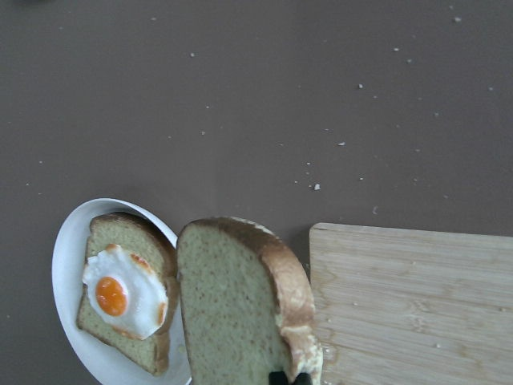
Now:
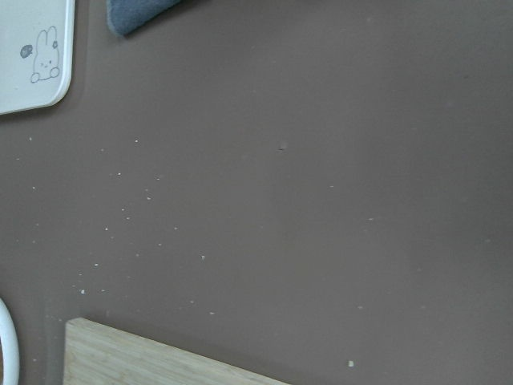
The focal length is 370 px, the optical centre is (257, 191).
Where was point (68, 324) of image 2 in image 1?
[314, 230]
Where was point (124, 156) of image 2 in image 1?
out of view
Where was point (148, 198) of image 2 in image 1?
[460, 19]
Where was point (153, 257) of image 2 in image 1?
[475, 110]
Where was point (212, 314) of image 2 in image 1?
out of view
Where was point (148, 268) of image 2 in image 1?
[464, 130]
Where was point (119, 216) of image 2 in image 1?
[391, 60]
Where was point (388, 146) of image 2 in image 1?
out of view
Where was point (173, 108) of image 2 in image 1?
out of view
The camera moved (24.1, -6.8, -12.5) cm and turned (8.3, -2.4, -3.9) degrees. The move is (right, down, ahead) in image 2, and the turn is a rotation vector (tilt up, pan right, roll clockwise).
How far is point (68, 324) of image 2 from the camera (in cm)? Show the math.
Same point in image 1: (314, 230)
Lens distortion: small
Corrected for the turn = (314, 230) rotated by (-8.3, 2.4, 3.9) degrees = (327, 290)
Shift in x = 327 - 68 = 259 px
Pixels from centre = 327 - 257 = 70 px
Depth = (focal length * move right - pixels from centre * move ahead) / shift = (370 * 24.1 - 70 * (-12.5)) / 259 = (8917 - (-875)) / 259 = 9792 / 259 = 37.8 cm
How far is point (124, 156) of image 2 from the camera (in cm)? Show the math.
Same point in image 1: out of view, so can't triangulate
Depth: about 37.2 cm
